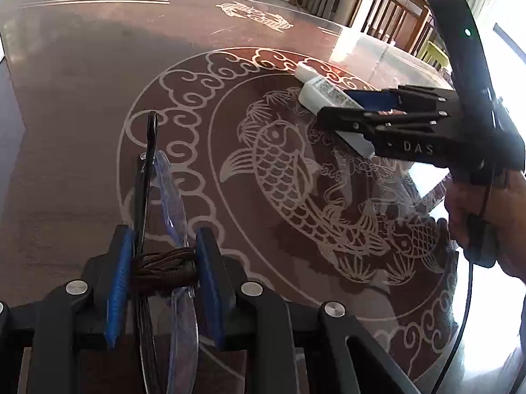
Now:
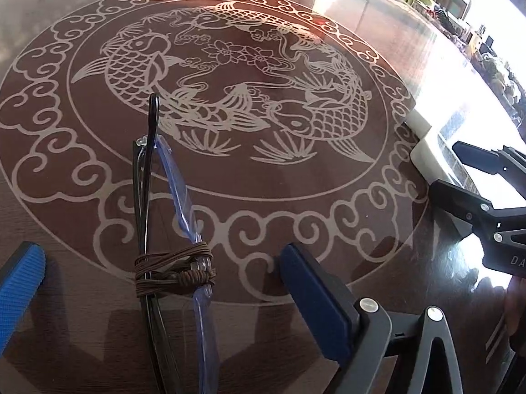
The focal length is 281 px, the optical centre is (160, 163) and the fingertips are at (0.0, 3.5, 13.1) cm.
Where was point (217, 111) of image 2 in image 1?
[358, 234]
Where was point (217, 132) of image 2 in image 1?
[361, 257]
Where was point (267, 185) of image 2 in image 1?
[391, 306]
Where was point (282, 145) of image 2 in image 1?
[398, 267]
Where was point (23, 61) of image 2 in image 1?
[139, 126]
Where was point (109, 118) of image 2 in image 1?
[269, 236]
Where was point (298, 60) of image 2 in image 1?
[396, 169]
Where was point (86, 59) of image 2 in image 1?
[226, 147]
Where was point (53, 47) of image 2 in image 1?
[176, 116]
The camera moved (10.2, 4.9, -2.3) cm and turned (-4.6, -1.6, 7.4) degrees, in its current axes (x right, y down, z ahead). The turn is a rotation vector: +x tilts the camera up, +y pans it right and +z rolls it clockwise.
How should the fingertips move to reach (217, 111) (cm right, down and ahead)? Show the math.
Match in image 1: (358, 234)
Lens distortion: too large to triangulate
Depth ≈ 16.6 cm
Right of the camera = (x - centre x) × depth / focal length = (217 - 160) × 16.6 / 281 = 3.4 cm
Down from the camera = (y - centre y) × depth / focal length = (111 - 163) × 16.6 / 281 = -3.1 cm
Offset = (right, down, depth) - fingertips = (3.4, -3.1, 16.6) - (0.0, 3.5, 13.1) = (3.4, -6.6, 3.5) cm
Between the fingers? no
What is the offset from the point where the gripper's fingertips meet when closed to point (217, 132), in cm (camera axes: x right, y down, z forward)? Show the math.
Match in image 1: (361, 257)
Lens distortion: too large to triangulate
Depth ≈ 15.7 cm
Right of the camera = (x - centre x) × depth / focal length = (217 - 160) × 15.7 / 281 = 3.2 cm
Down from the camera = (y - centre y) × depth / focal length = (132 - 163) × 15.7 / 281 = -1.7 cm
Offset = (right, down, depth) - fingertips = (3.2, -1.7, 15.7) - (0.0, 3.5, 13.1) = (3.2, -5.2, 2.6) cm
Between the fingers? no
